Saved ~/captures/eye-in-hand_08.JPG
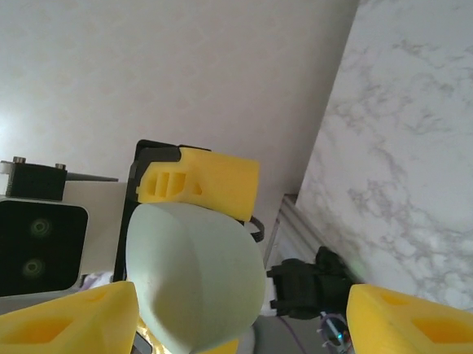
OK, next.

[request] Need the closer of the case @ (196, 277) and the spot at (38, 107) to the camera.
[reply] the case @ (196, 277)
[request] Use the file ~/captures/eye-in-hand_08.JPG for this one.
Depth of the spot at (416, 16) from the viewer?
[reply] 19.2 inches
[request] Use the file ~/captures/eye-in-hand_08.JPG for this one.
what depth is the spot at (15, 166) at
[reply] 5.8 inches
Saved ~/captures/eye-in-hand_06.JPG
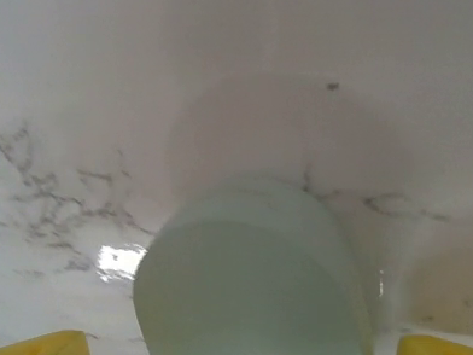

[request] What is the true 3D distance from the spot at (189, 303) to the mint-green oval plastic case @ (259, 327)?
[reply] 0.5 inches
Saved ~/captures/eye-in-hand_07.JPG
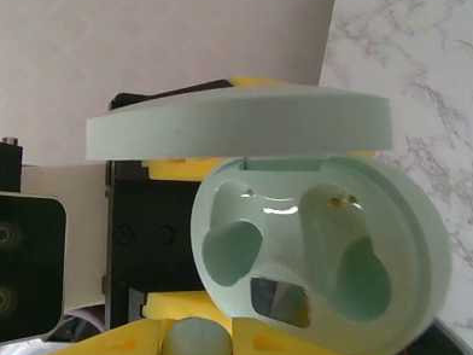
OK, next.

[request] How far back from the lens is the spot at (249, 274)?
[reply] 4.1 inches
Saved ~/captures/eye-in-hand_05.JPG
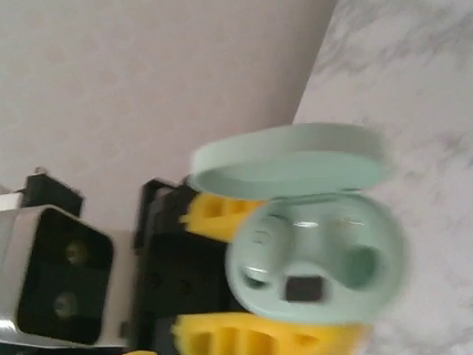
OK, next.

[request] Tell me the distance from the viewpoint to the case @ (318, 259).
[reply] 5.1 inches
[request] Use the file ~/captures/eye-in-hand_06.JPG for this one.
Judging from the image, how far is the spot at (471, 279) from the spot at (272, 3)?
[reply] 2.5 inches
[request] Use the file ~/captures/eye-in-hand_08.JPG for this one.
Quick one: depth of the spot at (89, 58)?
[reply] 23.1 inches
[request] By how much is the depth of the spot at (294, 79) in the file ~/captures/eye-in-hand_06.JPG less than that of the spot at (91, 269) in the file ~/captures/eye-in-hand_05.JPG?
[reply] 2.7 inches
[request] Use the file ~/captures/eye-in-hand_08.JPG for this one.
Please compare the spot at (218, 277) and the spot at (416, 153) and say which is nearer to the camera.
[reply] the spot at (218, 277)
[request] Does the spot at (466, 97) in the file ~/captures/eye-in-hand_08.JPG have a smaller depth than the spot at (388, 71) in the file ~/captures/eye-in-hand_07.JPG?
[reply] yes
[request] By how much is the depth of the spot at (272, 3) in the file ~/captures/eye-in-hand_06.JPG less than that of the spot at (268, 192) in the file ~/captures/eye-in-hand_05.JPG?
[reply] 2.4 inches
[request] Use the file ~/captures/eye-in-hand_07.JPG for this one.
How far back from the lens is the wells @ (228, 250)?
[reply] 4.5 inches
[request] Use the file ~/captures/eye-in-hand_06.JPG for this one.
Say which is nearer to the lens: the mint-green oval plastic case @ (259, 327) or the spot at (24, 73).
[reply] the mint-green oval plastic case @ (259, 327)
